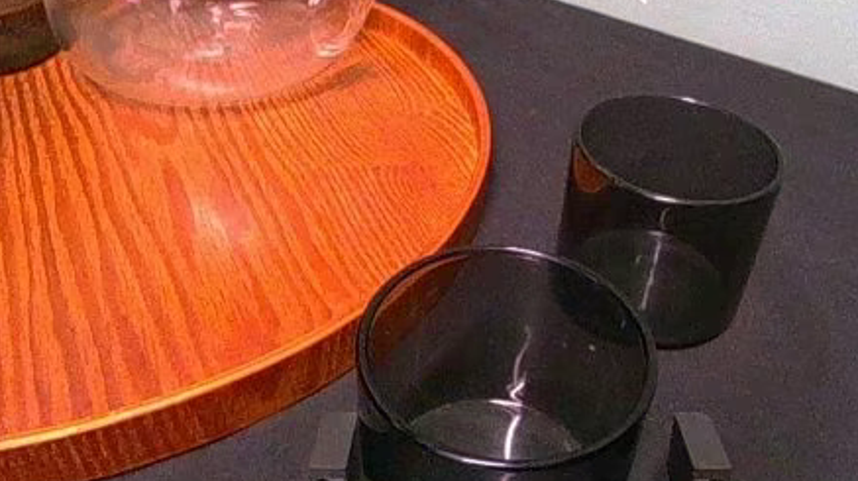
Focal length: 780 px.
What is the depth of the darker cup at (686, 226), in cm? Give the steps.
Physical size ~ 6.0 cm
Edge pixels: (568, 186), (756, 250)
Size in the image = sqrt((756 - 568)**2 + (250 - 186)**2) = 199 px
Distance from the camera = focal length * physical size / size in the image = 780 * 6.0 / 199 = 23.5 cm
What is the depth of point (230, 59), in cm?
32.4
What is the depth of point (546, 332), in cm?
19.5
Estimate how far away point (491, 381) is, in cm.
20.5
